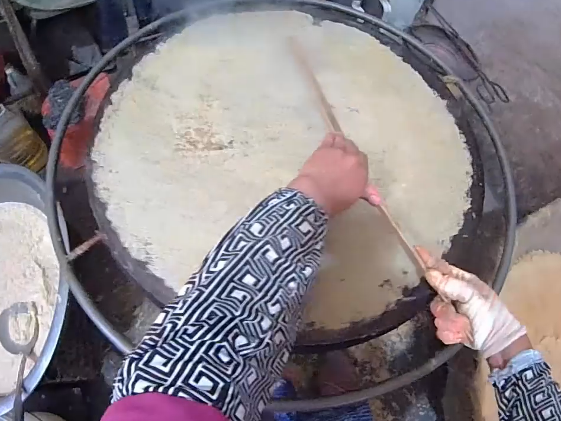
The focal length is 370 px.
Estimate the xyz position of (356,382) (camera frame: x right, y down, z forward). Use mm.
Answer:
(201, 450, 871)

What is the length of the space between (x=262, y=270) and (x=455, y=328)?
245 mm

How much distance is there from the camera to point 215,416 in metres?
0.194

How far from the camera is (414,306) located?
17.71 inches

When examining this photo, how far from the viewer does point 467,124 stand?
60.5cm

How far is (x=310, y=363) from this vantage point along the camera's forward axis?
0.864 m

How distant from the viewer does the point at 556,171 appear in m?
0.882

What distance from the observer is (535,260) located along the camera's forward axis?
0.718m

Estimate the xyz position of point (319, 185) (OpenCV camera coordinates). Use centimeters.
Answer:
(4.4, -2.8, 40.7)

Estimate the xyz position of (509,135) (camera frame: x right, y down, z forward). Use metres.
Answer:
(0.733, -0.264, 0.996)

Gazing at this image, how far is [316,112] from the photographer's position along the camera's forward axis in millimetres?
558

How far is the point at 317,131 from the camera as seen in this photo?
1.780 ft

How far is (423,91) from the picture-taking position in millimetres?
606

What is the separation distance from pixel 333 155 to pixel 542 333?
669 mm
